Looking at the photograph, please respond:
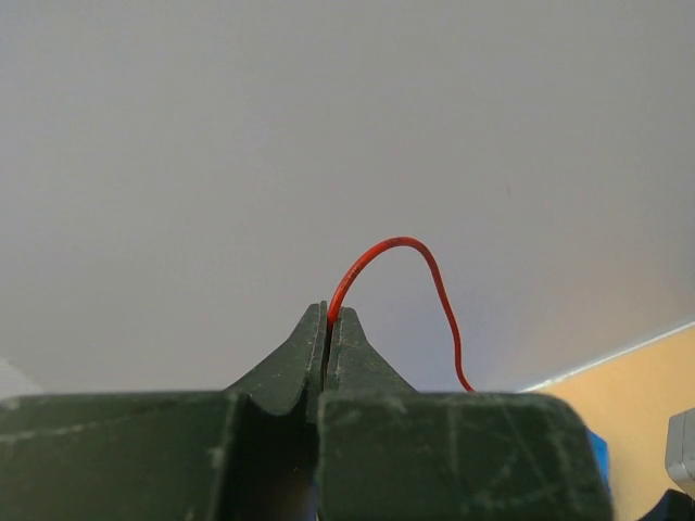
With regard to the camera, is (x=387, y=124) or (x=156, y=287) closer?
(x=387, y=124)

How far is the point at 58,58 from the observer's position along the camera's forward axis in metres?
0.380

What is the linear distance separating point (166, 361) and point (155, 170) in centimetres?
26.3

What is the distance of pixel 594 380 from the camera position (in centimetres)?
61.7

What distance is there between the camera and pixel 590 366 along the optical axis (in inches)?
25.07

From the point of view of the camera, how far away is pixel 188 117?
421 millimetres

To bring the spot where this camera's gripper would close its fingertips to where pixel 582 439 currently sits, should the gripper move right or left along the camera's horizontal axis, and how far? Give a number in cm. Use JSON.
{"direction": "right", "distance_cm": 2.4}

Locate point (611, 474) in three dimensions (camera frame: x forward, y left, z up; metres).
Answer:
(0.509, -0.316, -0.252)

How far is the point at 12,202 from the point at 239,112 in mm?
259

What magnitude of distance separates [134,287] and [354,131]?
12.56 inches

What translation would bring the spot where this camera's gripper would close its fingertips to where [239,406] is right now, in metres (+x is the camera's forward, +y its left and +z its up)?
(-0.110, 0.004, 0.003)

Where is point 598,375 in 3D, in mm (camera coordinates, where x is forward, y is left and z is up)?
(620, -366, -160)

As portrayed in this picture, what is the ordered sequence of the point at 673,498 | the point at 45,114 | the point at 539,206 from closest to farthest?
1. the point at 673,498
2. the point at 45,114
3. the point at 539,206

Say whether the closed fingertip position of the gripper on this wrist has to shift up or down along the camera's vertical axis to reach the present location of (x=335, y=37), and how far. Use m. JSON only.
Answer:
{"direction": "up", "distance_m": 0.235}

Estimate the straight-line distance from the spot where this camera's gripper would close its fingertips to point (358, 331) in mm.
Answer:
35

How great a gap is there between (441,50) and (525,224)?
229 millimetres

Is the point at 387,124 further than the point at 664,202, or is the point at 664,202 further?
the point at 664,202

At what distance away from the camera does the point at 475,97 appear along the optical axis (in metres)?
0.443

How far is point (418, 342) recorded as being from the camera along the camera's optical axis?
595 millimetres

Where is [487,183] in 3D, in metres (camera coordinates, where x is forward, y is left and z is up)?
(0.492, -0.158, 0.096)

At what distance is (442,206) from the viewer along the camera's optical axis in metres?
0.500

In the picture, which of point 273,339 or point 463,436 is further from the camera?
point 273,339

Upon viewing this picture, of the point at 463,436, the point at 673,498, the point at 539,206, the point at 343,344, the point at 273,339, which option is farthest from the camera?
the point at 273,339

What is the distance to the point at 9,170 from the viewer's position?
424 millimetres

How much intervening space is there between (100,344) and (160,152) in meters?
0.275

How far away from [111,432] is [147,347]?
0.584 metres

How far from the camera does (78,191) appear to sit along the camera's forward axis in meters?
0.444
